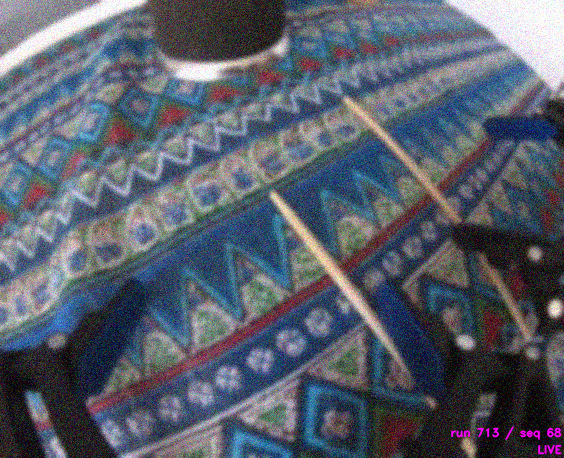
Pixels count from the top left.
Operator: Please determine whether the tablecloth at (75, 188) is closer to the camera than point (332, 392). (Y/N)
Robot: N
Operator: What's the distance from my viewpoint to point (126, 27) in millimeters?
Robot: 202
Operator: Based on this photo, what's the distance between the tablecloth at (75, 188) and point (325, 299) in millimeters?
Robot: 145
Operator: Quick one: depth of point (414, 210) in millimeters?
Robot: 141
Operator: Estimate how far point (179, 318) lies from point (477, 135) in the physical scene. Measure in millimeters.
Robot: 231
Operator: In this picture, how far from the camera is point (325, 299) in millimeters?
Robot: 119
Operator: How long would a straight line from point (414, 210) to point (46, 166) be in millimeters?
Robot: 229
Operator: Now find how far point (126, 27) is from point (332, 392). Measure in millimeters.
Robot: 337
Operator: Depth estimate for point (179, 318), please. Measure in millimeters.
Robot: 111
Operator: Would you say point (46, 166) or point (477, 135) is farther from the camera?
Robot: point (477, 135)
